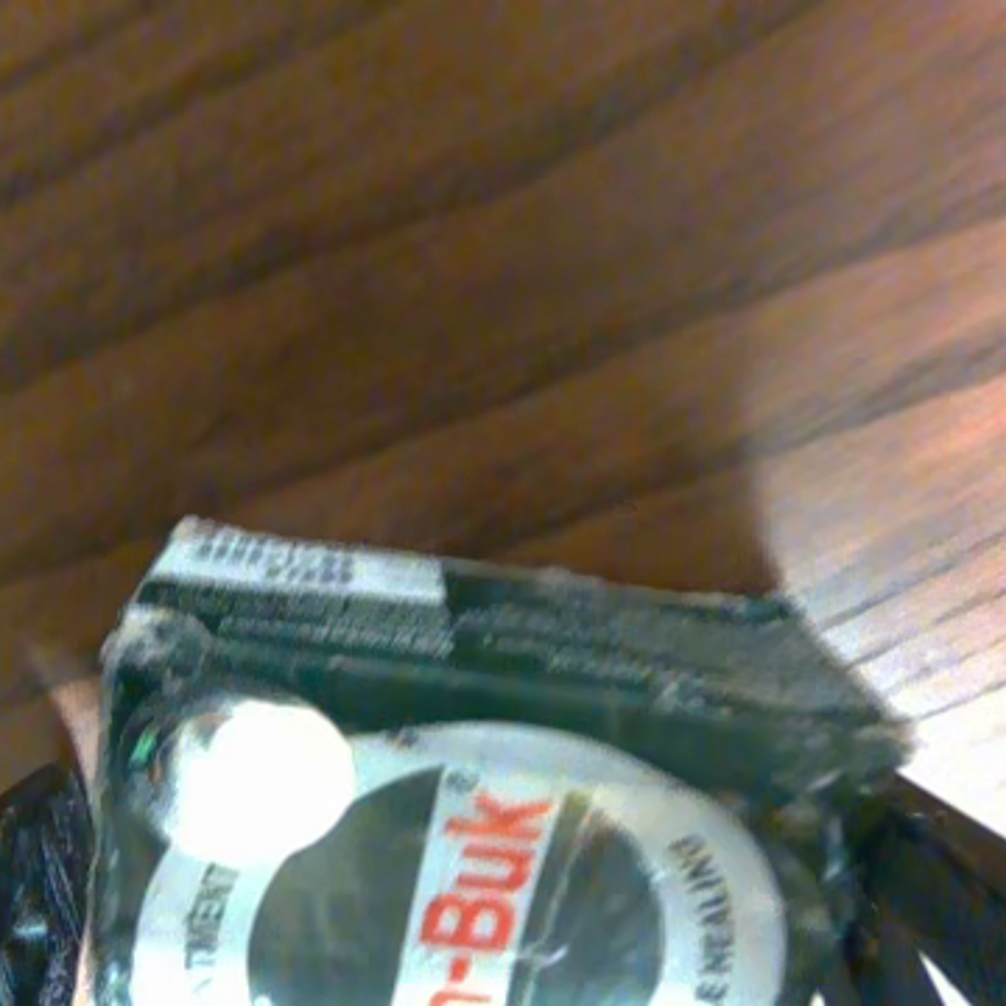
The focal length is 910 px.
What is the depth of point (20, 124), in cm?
7.6
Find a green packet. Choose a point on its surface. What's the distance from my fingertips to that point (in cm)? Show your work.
Where the fingertips would meet: pixel (403, 832), depth ≈ 9.5 cm
Green packet: pixel (484, 783), depth ≈ 6.8 cm
Forward = object depth - fingertip depth = 6.8 - 9.5 = -2.7 cm
Right of the fingertips ≈ 0.6 cm
Down from the fingertips ≈ -1.3 cm
Total distance = √(forward² + right² + down²) = √((-2.7)² + 0.6² + (-1.3)²) = 3.1 cm
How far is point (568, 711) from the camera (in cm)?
6.8
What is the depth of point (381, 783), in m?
0.068
